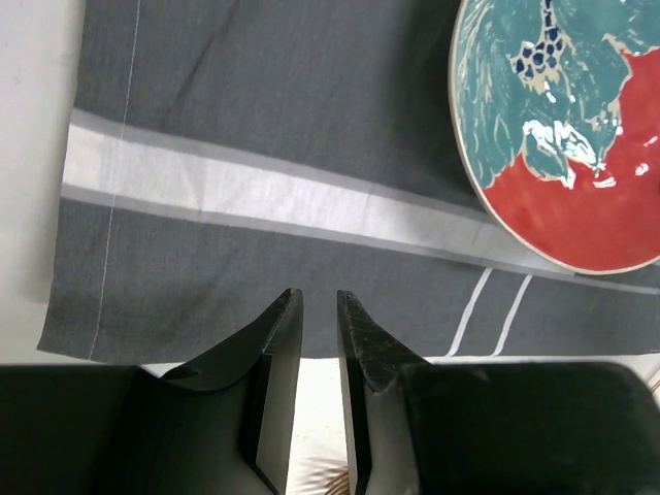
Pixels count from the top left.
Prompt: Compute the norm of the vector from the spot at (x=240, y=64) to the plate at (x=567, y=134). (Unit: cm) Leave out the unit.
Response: 19.6

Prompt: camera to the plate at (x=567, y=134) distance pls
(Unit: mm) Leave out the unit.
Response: 244

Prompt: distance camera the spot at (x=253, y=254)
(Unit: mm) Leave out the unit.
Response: 215

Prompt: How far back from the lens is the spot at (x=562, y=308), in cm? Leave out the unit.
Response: 34.7

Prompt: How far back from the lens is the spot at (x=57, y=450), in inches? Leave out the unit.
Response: 1.2

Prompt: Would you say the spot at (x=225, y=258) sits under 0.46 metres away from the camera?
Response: yes

